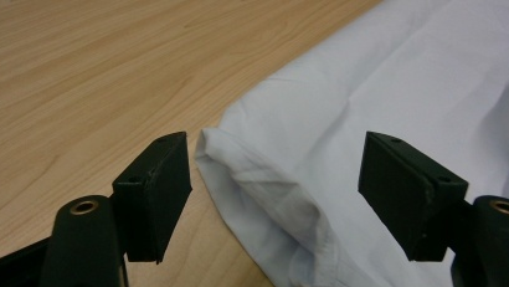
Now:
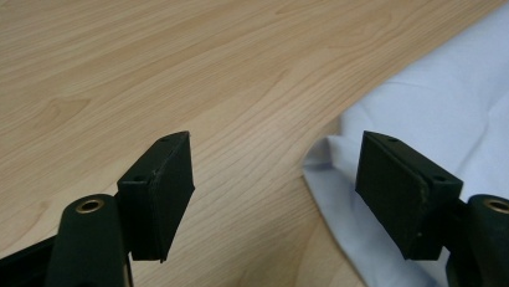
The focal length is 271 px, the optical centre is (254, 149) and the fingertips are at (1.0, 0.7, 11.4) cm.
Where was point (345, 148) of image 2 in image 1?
[214, 136]
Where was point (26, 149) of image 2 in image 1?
out of view
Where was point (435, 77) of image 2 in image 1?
[305, 72]
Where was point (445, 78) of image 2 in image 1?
[313, 72]
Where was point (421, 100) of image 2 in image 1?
[292, 91]
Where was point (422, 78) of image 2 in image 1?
[294, 74]
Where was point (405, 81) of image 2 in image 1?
[280, 77]
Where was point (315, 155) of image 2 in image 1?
[201, 148]
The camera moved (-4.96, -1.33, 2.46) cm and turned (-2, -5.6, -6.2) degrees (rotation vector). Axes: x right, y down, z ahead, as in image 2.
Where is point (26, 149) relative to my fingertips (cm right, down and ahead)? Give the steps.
In image 1: out of view, so can't triangulate
Estimated depth ≈ 17.2 cm
Right of the camera ≈ -14.7 cm
Down from the camera ≈ 0.0 cm
From the fingertips = (right, down, depth) - fingertips = (-14.7, 0.0, 17.2) - (1.0, 0.7, 11.4) = (-15.7, -0.7, 5.8) cm
Between the fingers? no
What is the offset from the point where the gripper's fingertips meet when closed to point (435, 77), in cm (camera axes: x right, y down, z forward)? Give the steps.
In image 1: (305, 72)
Lens distortion: small
Without the rotation = (305, 72) rotated by (2, 5.6, 6.2) degrees = (343, 67)
Parallax in x = 343 - 435 = -92 px
Pixels from centre = 343 - 254 = 89 px
Depth = (focal length · move right - pixels from centre · move ahead) / parallax = (271 · (-4.96) - 89 · 2.46) / (-92) = (-1344.16 - 218.94) / (-92) = -1563.1 / (-92) = 17.0 cm
Right of the camera ≈ 11.5 cm
Down from the camera ≈ -4.6 cm
From the fingertips = (right, down, depth) - fingertips = (11.5, -4.6, 17.0) - (1.0, 0.7, 11.4) = (10.5, -5.3, 5.6) cm
Between the fingers? no
